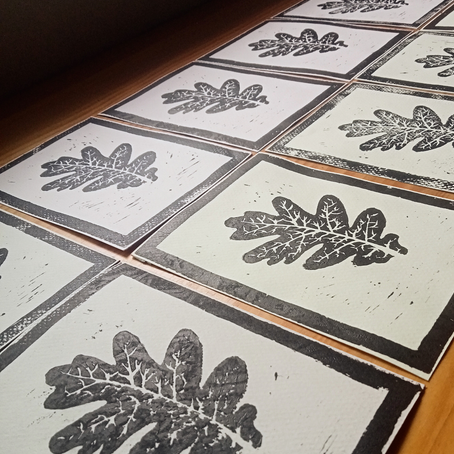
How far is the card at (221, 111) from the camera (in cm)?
57.2
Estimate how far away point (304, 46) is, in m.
0.659
